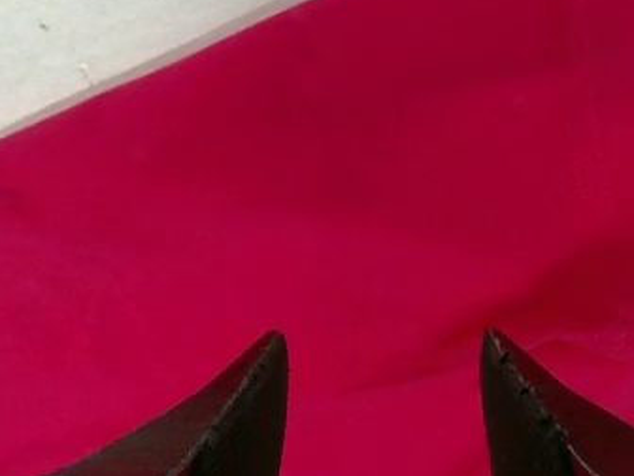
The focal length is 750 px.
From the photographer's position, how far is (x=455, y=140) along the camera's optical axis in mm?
206

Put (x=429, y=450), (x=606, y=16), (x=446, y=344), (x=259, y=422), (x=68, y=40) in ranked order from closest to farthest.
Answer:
1. (x=259, y=422)
2. (x=606, y=16)
3. (x=68, y=40)
4. (x=446, y=344)
5. (x=429, y=450)

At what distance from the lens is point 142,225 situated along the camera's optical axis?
0.759ft

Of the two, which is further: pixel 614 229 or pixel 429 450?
pixel 429 450

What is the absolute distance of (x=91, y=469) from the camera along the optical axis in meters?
0.09

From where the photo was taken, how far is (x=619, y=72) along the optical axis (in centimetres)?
19.0

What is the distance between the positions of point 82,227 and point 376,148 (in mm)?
94

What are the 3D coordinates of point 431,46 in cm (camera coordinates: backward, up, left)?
(-19.4, 5.1, -3.0)

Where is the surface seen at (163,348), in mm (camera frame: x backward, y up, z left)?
(-254, -37, 51)

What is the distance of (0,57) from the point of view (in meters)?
0.21

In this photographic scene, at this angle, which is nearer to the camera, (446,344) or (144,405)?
(446,344)

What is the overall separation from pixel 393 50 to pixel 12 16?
0.10 meters

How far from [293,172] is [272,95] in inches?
0.92

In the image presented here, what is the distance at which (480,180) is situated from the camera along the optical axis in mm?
210

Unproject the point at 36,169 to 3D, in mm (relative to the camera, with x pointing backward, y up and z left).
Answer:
(-227, 20, 82)

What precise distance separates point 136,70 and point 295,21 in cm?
4.7

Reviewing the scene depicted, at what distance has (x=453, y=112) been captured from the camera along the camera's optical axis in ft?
0.66

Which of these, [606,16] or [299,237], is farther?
[299,237]

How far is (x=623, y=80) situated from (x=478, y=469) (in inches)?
5.77

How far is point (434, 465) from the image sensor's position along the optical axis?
0.26m

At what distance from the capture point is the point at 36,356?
0.859ft

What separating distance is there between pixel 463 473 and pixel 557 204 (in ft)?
0.36

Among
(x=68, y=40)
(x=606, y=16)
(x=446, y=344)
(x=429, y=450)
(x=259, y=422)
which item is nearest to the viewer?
(x=259, y=422)
